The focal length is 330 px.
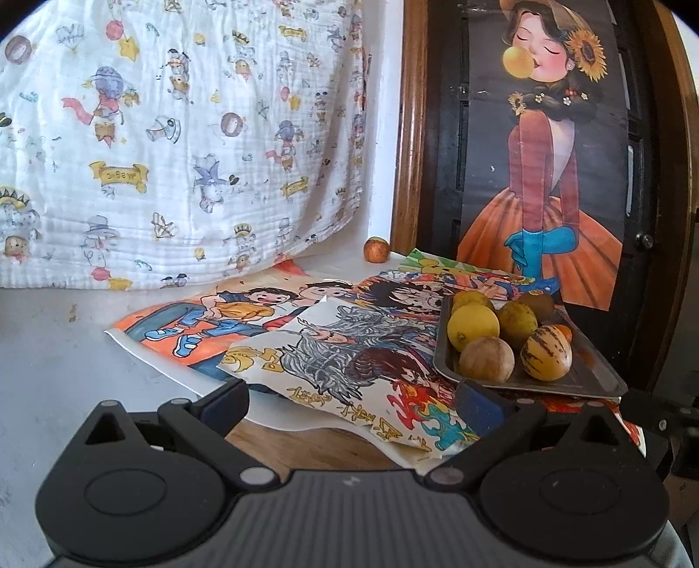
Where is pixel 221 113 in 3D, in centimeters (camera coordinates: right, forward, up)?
(-16.3, 33.0, 23.5)

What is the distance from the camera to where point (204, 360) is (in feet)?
0.825

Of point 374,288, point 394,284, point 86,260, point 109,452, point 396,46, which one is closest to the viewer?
point 109,452

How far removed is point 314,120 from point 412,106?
16.40 inches

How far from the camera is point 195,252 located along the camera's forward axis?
358mm

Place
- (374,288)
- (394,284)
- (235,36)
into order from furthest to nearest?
1. (394,284)
2. (374,288)
3. (235,36)

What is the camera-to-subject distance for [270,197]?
45.9cm

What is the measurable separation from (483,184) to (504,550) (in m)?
1.075

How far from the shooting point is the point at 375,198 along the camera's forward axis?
2.889 ft

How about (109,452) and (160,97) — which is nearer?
(109,452)

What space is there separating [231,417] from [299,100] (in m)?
0.506

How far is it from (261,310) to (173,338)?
0.442 feet

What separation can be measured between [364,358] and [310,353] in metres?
0.048

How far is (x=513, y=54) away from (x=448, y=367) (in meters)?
1.130

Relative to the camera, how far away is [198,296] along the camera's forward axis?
0.409 meters

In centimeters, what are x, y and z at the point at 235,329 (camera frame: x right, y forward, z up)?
(-12.4, 32.5, -2.8)

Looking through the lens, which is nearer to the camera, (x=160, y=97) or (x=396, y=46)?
(x=160, y=97)

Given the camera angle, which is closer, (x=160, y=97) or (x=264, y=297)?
(x=160, y=97)

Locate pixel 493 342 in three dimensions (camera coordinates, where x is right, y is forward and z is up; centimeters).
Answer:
(12.0, 25.5, -3.4)

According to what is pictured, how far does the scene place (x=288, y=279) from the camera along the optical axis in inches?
21.76

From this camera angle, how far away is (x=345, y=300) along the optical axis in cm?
47.2

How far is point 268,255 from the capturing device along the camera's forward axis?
0.497 m

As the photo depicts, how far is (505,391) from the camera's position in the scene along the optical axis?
241mm
